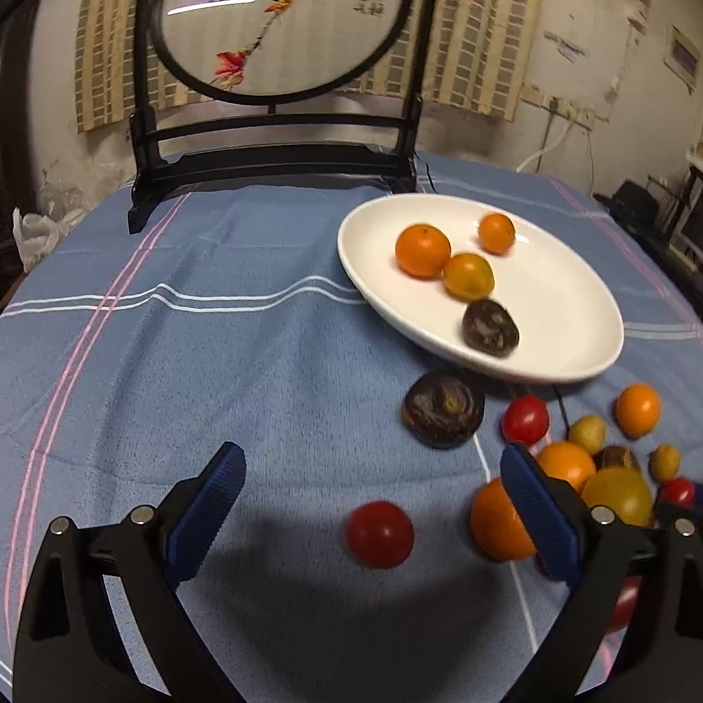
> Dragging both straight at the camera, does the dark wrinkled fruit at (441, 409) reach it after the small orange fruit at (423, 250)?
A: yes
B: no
B
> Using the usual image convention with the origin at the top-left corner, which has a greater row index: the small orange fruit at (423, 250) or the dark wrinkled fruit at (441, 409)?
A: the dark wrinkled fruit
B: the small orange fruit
A
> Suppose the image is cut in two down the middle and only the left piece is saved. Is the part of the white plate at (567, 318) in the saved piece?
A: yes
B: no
B
